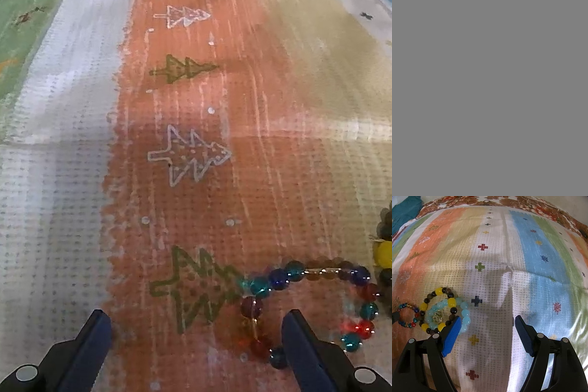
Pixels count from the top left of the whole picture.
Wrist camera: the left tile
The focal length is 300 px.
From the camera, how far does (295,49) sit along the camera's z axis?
0.196 meters

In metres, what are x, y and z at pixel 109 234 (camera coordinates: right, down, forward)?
(-0.039, 0.017, 0.130)

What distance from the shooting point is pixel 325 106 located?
0.170m

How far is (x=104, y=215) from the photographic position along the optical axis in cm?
13.4

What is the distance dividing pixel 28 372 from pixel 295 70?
8.37 inches

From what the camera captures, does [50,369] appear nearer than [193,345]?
Yes

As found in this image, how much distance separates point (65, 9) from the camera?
0.212 meters

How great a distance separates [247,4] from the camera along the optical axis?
8.77 inches

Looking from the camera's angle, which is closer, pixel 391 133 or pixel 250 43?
pixel 391 133

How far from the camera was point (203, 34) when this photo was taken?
0.197 metres

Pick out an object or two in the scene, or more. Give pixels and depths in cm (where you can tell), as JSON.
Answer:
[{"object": "cloth", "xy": [191, 113], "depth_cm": 16.3}, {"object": "multicoloured bead bracelet", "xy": [308, 277]}]

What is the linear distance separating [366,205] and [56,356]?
0.158 metres

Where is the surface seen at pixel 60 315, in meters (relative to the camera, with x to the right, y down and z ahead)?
(-0.058, 0.049, 0.111)

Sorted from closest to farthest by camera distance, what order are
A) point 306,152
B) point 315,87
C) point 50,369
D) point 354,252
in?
point 50,369 → point 354,252 → point 306,152 → point 315,87

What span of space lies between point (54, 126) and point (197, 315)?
0.125 meters

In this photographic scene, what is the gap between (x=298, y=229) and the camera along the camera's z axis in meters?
0.138

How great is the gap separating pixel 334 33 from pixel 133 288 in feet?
0.815

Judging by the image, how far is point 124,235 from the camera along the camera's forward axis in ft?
0.428
